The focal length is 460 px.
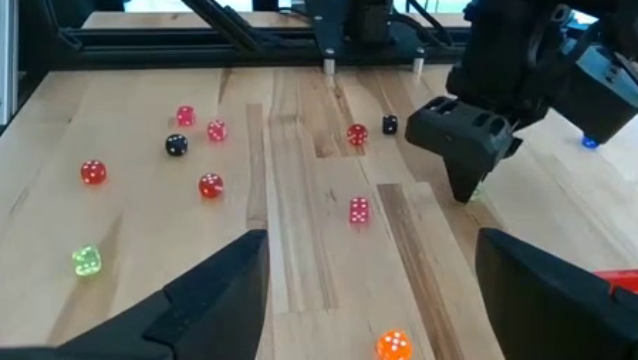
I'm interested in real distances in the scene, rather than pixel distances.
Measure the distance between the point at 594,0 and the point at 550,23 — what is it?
47 millimetres

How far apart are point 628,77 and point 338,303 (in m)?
0.224

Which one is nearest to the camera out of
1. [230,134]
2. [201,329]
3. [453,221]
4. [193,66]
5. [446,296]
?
[201,329]

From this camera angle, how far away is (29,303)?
0.274 m

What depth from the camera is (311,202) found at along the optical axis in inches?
13.87

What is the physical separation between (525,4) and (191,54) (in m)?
0.372

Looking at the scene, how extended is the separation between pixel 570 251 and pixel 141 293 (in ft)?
0.948

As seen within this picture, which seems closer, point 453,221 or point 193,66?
point 453,221

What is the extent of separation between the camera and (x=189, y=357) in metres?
0.063

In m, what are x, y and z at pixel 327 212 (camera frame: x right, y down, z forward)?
(0.007, 0.024, 0.344)

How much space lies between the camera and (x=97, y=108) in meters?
0.445

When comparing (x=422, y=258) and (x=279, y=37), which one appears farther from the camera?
(x=279, y=37)

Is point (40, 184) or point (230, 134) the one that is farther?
point (230, 134)

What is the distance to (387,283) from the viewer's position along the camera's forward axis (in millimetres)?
293

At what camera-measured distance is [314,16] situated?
1.967ft

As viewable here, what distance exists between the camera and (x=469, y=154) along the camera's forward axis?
0.818 feet

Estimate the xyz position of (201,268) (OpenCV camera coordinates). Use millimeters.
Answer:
(-21, 16, 84)

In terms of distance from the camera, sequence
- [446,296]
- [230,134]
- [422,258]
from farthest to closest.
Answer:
[230,134] > [422,258] > [446,296]

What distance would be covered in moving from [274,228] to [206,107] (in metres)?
0.183

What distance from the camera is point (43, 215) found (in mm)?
332

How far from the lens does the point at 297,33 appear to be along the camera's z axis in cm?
55.8

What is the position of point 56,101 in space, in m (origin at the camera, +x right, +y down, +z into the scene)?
(-0.257, -0.077, 0.453)

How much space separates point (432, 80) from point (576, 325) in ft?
1.586
